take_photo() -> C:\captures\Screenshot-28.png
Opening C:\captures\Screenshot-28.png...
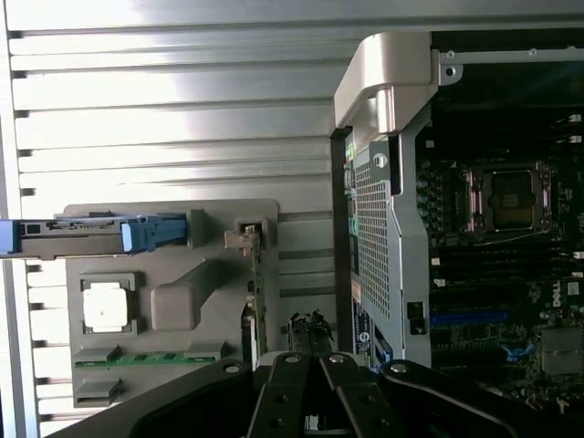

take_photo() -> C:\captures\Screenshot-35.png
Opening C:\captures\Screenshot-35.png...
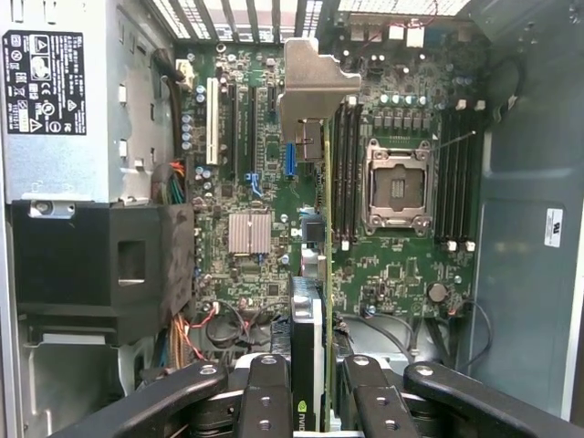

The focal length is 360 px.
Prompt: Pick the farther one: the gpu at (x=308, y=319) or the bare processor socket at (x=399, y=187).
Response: The bare processor socket.

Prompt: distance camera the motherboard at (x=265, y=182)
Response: 38.3 cm.

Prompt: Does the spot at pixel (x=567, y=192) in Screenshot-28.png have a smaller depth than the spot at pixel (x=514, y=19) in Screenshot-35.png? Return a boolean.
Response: False

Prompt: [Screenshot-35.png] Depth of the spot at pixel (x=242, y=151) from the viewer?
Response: 37.8 cm.

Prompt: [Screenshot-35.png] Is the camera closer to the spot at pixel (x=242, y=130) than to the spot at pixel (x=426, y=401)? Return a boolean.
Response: False

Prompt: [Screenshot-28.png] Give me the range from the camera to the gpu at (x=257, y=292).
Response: 29.6 cm.

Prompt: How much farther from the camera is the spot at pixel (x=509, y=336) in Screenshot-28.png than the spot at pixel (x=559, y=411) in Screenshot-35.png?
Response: 10.8 cm.

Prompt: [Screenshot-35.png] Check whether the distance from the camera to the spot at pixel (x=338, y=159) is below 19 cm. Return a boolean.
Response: False

